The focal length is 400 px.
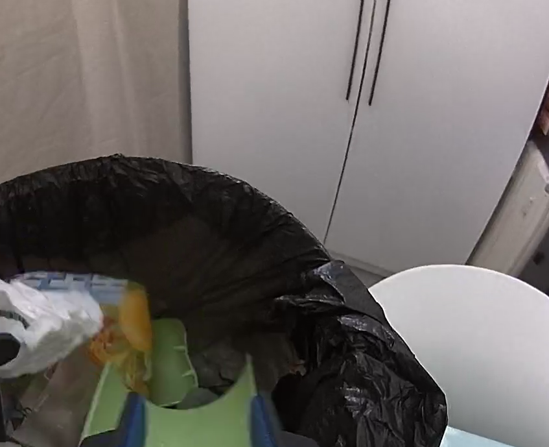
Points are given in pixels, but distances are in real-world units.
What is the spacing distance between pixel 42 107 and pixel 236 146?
2.414 ft

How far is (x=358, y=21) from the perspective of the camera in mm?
929

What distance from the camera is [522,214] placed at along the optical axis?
38.42 inches

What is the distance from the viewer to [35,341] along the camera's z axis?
0.156 m

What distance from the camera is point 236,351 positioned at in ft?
0.831

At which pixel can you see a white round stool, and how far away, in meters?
(504, 355), 0.347 meters

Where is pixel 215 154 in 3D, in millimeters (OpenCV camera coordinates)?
(-190, -233, 1318)

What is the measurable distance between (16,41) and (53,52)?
0.094 metres

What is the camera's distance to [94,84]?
28.51 inches

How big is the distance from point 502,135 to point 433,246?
45.7 cm

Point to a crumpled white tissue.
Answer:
[50,316]

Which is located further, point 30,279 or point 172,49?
point 172,49

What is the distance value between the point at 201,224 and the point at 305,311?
10.0cm

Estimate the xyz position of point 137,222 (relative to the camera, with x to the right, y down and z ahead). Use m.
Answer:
(-0.083, -0.002, 0.232)

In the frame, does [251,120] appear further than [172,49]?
Yes

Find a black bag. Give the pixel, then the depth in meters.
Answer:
[355, 342], 0.124 meters

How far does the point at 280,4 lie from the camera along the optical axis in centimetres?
95.4

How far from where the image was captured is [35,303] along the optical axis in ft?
0.556

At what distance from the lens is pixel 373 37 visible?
947 mm

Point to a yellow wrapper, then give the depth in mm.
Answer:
(131, 322), 241 mm

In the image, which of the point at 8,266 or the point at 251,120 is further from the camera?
the point at 251,120
